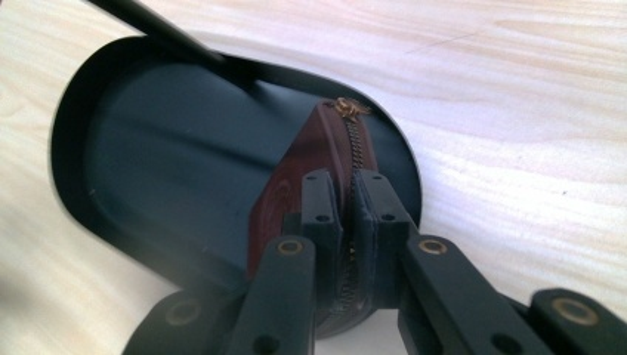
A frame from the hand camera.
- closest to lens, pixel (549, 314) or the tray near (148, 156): pixel (549, 314)
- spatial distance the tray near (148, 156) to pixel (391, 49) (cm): 20
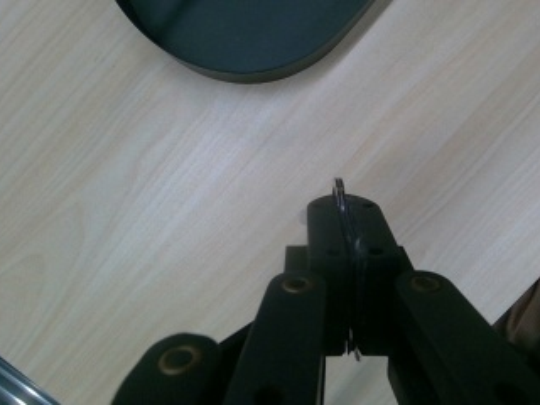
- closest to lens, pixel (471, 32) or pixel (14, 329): pixel (471, 32)
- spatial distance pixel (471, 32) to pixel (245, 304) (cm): 22
